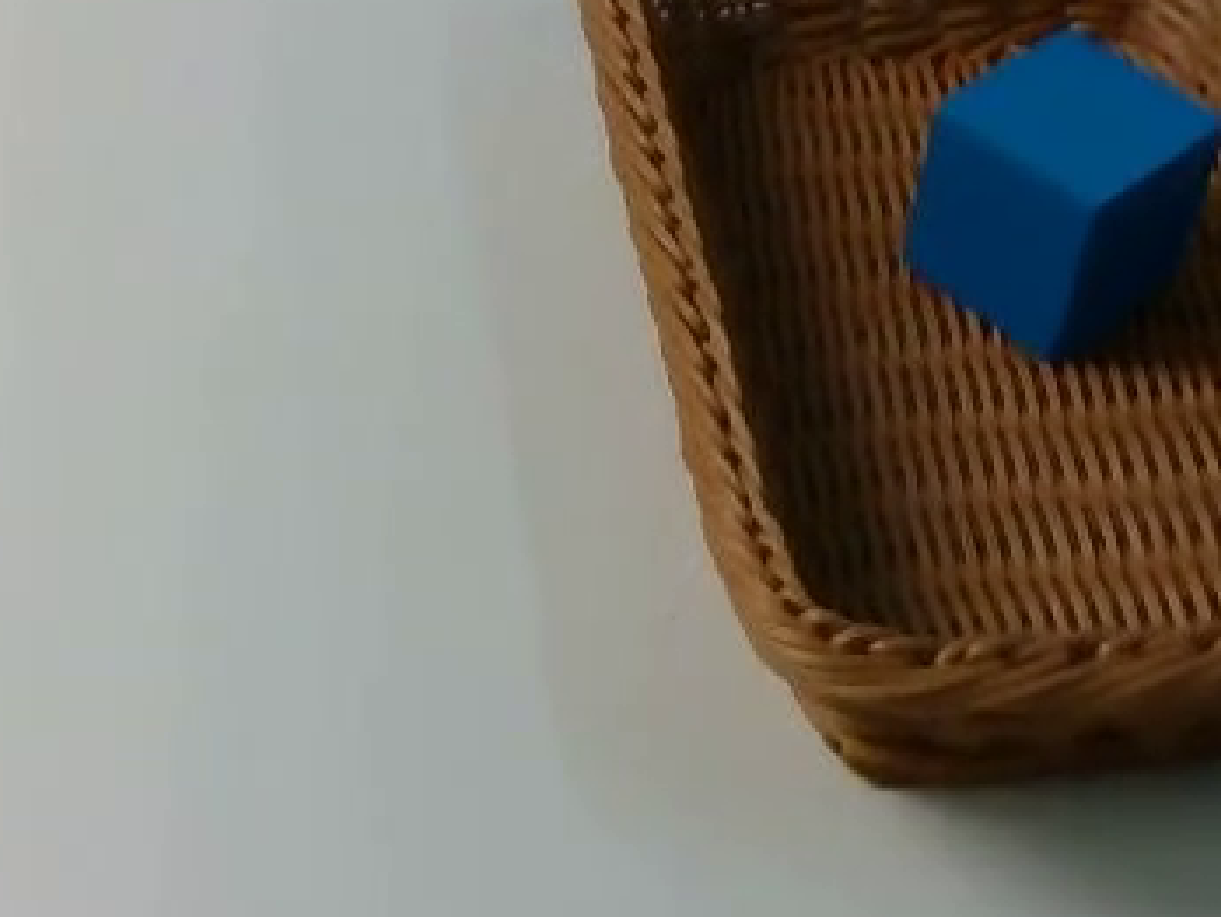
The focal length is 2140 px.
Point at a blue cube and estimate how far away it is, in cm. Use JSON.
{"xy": [1065, 190], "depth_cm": 51.0}
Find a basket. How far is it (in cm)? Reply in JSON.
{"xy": [683, 393], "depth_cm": 46.7}
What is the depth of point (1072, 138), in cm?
52.1
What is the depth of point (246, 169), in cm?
60.7
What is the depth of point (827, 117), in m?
0.61
